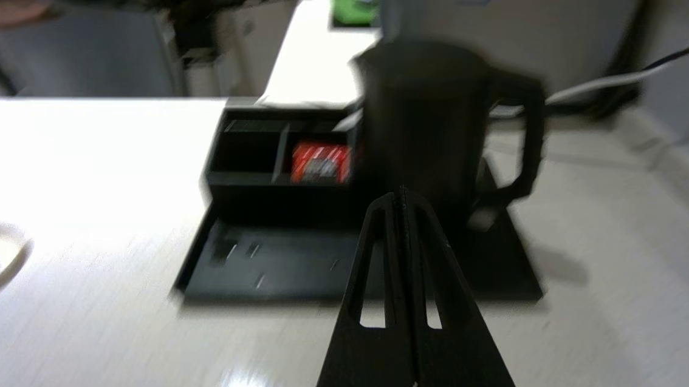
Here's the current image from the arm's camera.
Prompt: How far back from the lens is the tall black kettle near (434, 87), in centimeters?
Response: Approx. 31.1 cm

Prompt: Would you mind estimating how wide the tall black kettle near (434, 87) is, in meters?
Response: Approx. 0.164 m

